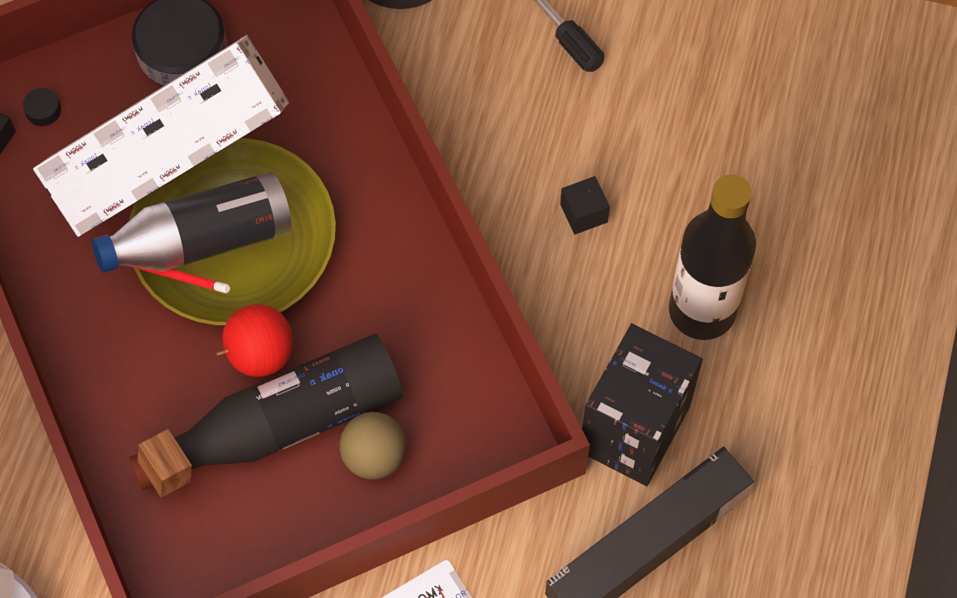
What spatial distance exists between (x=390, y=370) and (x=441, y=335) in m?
0.089

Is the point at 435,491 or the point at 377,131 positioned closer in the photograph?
the point at 435,491

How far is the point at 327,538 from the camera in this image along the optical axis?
1.693 meters

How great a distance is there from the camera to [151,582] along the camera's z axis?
5.506 ft

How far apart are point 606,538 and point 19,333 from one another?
20.41 inches

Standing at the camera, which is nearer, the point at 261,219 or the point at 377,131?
the point at 261,219

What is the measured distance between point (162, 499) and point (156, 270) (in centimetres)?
19.4

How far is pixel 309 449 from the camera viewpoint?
1724 mm

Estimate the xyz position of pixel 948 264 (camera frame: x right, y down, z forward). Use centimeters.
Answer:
(41.8, -3.0, 179.5)

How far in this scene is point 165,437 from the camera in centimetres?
164.4

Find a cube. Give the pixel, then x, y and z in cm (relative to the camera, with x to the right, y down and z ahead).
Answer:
[585,205], at (9.4, -8.3, 178.3)

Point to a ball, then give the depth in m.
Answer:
(373, 445), 1.668 m

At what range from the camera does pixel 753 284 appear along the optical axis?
70.41 inches

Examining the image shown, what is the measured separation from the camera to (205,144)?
5.598 ft

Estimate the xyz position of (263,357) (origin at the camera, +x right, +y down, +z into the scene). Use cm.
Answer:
(-17.9, 4.9, 168.3)

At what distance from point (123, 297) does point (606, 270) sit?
42.8 centimetres

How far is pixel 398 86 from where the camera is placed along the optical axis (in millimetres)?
1783

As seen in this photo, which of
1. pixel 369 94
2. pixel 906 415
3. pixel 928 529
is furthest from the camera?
pixel 369 94

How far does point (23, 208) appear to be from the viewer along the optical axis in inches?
71.52
